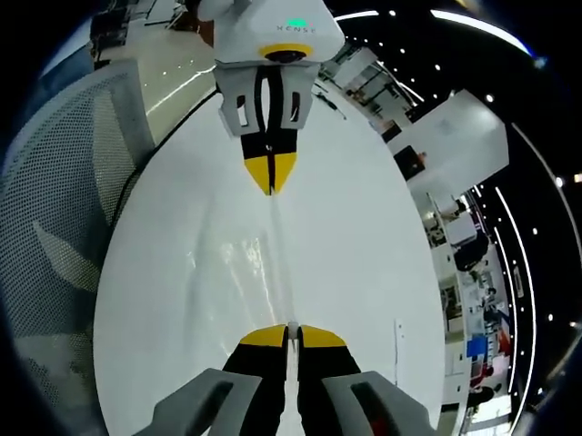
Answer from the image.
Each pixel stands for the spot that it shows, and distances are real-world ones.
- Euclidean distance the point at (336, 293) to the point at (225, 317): 8.0 inches.
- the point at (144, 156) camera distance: 8.9 inches.
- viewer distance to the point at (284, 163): 6.8 inches.
